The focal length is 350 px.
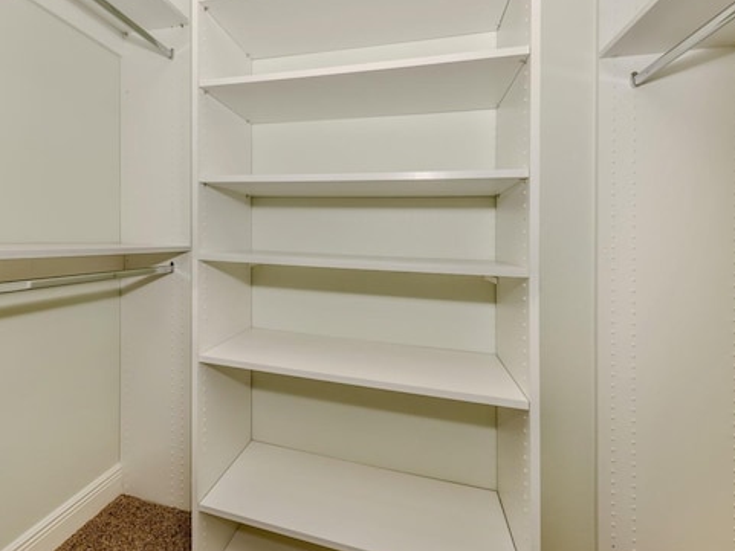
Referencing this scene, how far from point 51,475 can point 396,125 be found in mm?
1732

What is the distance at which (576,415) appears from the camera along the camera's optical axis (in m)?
1.23

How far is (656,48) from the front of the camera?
1053 mm

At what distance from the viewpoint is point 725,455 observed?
1.15 meters

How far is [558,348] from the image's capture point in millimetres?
1226

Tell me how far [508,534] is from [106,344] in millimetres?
1555

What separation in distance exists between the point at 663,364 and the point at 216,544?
4.89 feet

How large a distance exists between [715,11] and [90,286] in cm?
212

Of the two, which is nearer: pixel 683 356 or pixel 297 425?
pixel 683 356

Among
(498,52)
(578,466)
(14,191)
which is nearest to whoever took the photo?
(498,52)

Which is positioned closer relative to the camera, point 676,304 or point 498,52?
point 498,52

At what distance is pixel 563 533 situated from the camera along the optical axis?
1273mm

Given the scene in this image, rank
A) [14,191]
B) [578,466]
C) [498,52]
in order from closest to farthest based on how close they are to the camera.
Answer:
[498,52] < [14,191] < [578,466]

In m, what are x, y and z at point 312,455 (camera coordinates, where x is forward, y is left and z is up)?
(1.37, 0.22, -0.66)

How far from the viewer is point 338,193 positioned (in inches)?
47.4

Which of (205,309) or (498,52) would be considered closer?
(498,52)

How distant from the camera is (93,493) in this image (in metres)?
1.38

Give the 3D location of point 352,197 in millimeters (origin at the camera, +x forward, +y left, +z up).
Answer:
(1259, 64, 290)

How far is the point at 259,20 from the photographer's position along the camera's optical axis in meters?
1.04

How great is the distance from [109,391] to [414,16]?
1808mm

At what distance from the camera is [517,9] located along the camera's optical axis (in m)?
0.92

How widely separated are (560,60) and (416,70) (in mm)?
584

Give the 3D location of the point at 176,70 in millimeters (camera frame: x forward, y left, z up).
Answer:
(1306, 779, 833)
